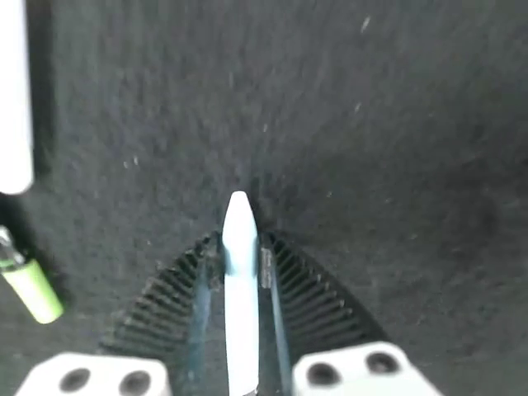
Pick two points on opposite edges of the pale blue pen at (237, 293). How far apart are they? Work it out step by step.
True span ≈ 1.2 cm
Edge pixels: (224, 293), (257, 293)
Span in pixels = 257 - 224 = 33 px
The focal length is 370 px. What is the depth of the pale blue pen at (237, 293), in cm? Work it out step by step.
Depth = focal length × true span / span in pixels = 370 × 1.2 / 33 = 13.5 cm
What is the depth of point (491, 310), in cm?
13.8
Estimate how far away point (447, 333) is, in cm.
14.6
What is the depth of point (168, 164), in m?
0.119
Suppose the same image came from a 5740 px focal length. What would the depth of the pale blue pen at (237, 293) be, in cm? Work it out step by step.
Depth = focal length × true span / span in pixels = 5740 × 1.2 / 33 = 208.7 cm
